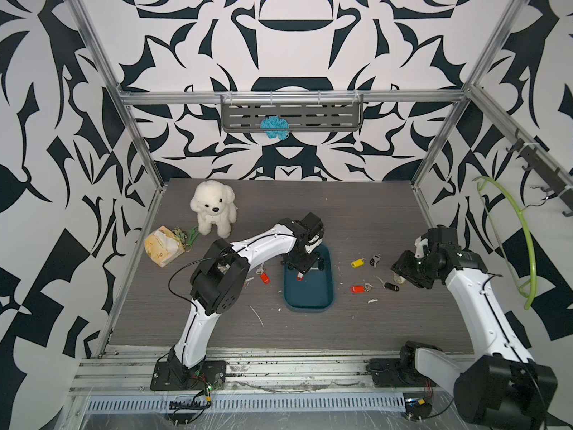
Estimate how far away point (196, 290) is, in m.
0.55
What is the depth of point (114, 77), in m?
0.89
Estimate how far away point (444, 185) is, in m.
1.08
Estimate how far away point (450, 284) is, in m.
0.55
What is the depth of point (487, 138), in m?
0.88
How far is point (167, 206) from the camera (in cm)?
119.5
